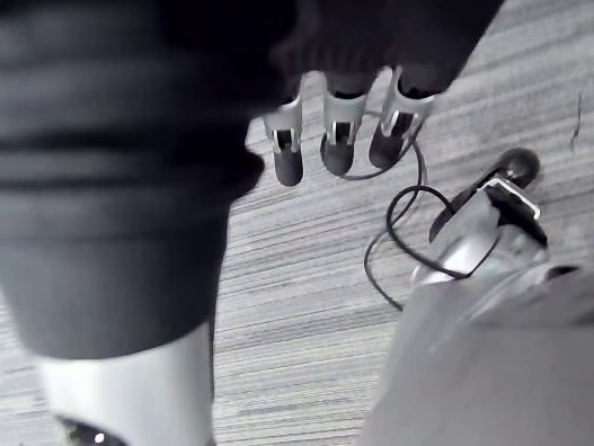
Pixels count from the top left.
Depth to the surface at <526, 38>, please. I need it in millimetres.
Maybe 567 mm.
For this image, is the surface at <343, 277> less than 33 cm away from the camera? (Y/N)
N
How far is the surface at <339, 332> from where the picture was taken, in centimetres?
Somewhere near 61.8 cm.
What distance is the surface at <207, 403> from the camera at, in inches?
Approximately 2.5 in.
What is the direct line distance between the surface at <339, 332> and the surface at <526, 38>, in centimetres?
Estimated: 58.1 cm.
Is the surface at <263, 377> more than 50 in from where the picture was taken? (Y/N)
N
